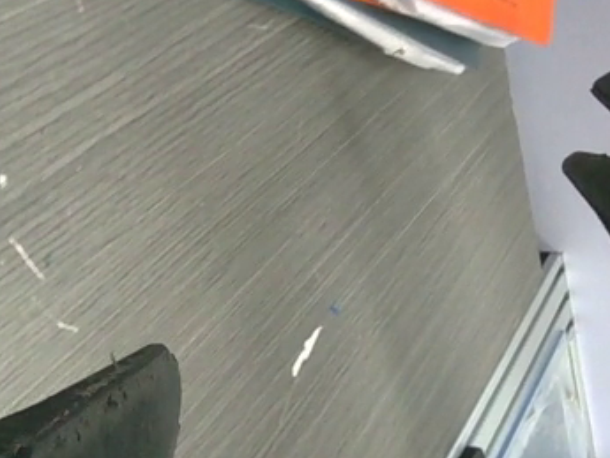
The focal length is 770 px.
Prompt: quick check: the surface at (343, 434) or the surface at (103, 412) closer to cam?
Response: the surface at (103, 412)

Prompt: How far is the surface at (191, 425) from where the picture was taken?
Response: 304 mm

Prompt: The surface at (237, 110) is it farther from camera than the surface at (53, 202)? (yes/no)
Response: yes

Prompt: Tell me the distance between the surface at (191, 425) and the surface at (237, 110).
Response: 127 mm

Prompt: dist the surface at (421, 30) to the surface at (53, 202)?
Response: 197 mm

